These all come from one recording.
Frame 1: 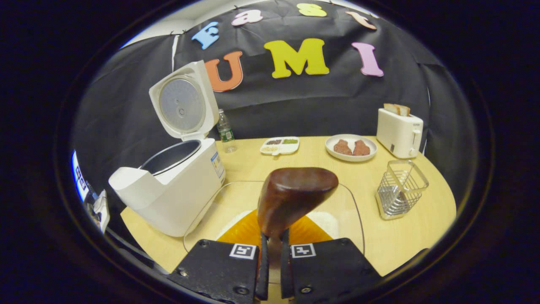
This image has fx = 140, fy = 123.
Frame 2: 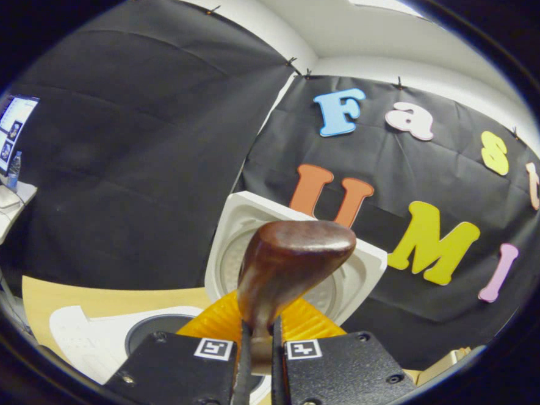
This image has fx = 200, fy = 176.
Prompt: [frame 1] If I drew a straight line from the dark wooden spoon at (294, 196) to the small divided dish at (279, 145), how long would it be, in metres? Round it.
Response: 0.51

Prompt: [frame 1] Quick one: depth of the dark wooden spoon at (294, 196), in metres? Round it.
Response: 0.06

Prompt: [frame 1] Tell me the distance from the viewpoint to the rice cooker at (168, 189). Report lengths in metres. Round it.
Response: 0.17

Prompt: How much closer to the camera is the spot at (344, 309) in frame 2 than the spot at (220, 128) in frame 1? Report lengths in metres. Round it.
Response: 0.35

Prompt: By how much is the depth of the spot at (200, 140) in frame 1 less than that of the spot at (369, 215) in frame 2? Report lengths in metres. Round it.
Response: 0.34

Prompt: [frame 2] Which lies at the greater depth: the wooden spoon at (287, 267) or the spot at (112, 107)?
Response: spot at (112, 107)

